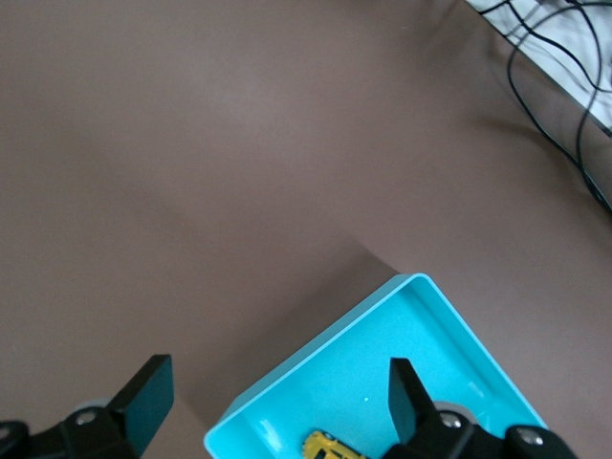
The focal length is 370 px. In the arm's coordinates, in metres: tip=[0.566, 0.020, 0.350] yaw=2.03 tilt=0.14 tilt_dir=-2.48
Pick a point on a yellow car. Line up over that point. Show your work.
Yellow car: pixel (321, 445)
Spot straight below the gripper: (306, 280)
Offset right in the picture ≈ 0.018 m
Offset up in the picture ≈ -0.218 m
Picture right, in the arm's axes = (cos(yaw), sin(yaw)) = (cos(2.03), sin(2.03)) = (-0.443, 0.896)
Picture up, in the arm's axes = (-sin(yaw), cos(yaw)) = (-0.896, -0.443)
Move = offset right × picture right + offset up × picture up = 0.018 × (-0.443, 0.896) + (-0.218) × (-0.896, -0.443) = (0.187, 0.113) m
Goal = tip + move = (0.566, 0.020) + (0.187, 0.113) = (0.753, 0.133) m
Distance to move = √(0.187² + 0.113²) = 0.218 m
Lined up before the move (within 0.02 m)? 0.218 ≥ 0.02, so no
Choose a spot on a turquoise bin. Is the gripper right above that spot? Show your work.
Turquoise bin: pixel (330, 387)
Spot straight below the gripper: (306, 280)
Offset right in the picture ≈ 0.032 m
Offset up in the picture ≈ -0.151 m
Picture right, in the arm's axes = (cos(yaw), sin(yaw)) = (cos(2.03), sin(2.03)) = (-0.443, 0.896)
Picture up, in the arm's axes = (-sin(yaw), cos(yaw)) = (-0.896, -0.443)
Move = offset right × picture right + offset up × picture up = 0.032 × (-0.443, 0.896) + (-0.151) × (-0.896, -0.443) = (0.121, 0.096) m
Goal = tip + move = (0.566, 0.020) + (0.121, 0.096) = (0.687, 0.116) m
Distance to move = √(0.121² + 0.096²) = 0.154 m
Lined up (within 0.02 m)? 0.154 ≥ 0.02, so no
